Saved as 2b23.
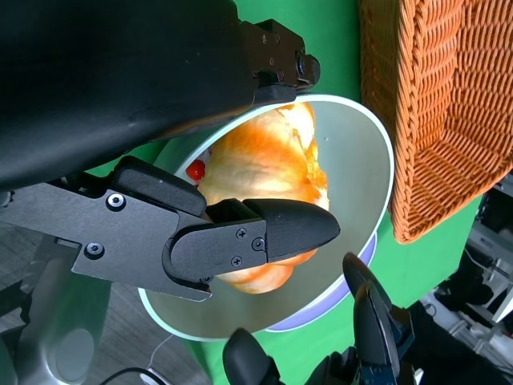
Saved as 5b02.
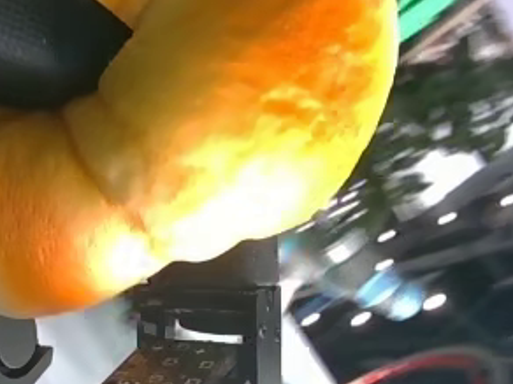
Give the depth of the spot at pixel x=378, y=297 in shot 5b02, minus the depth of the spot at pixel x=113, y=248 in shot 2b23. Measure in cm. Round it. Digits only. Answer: 117
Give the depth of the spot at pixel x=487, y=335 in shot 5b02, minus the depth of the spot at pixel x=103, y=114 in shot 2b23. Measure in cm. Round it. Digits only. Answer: 513
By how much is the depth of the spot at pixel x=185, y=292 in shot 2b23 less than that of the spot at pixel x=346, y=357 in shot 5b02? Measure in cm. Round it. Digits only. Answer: 521
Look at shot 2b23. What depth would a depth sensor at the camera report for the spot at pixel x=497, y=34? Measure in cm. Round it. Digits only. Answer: 30
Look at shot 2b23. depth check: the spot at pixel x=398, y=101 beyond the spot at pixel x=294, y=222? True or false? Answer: True
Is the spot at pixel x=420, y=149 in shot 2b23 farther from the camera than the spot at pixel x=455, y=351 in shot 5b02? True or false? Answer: False
